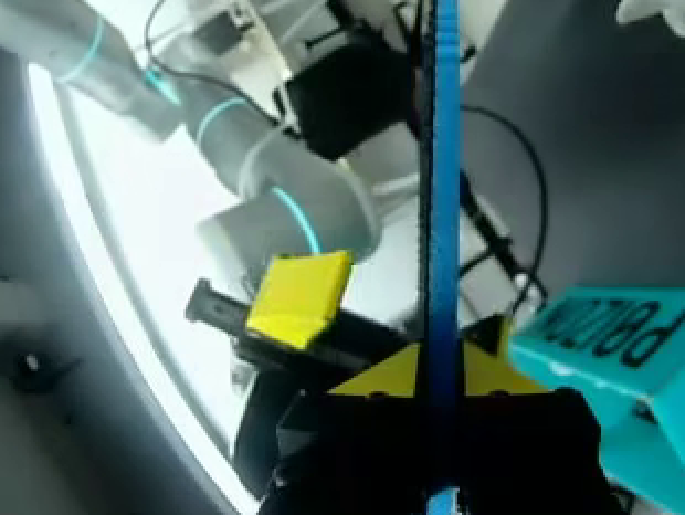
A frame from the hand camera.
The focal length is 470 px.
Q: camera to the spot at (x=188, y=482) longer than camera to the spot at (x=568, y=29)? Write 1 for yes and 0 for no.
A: 1
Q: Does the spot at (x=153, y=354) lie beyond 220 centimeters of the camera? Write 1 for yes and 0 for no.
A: 1
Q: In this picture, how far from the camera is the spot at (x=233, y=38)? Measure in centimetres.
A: about 285 centimeters
